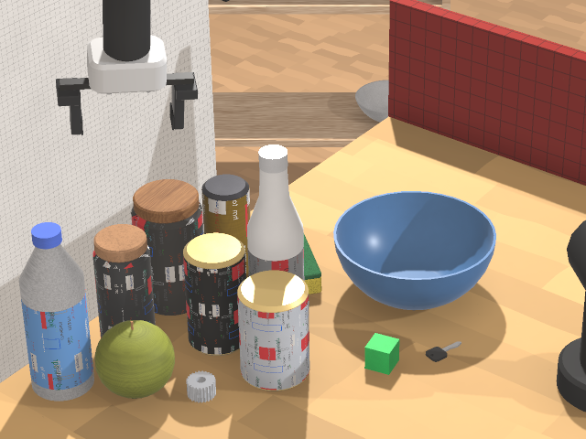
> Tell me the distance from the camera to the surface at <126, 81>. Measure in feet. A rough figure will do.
5
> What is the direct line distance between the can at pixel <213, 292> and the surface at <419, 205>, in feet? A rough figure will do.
1
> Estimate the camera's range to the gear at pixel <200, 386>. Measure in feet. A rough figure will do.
6
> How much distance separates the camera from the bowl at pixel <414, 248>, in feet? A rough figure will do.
7
